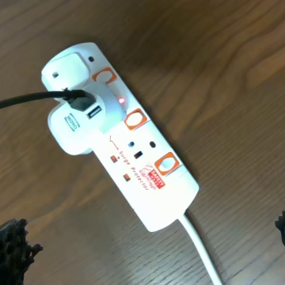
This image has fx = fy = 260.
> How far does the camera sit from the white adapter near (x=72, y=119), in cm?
~23.0 centimeters.
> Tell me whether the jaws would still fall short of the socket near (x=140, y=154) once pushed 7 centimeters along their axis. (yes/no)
Yes.
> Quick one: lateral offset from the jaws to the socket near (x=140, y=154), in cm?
Left: 0.5 centimeters.
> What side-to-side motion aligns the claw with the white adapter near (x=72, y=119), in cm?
Left: 6.6 centimeters.
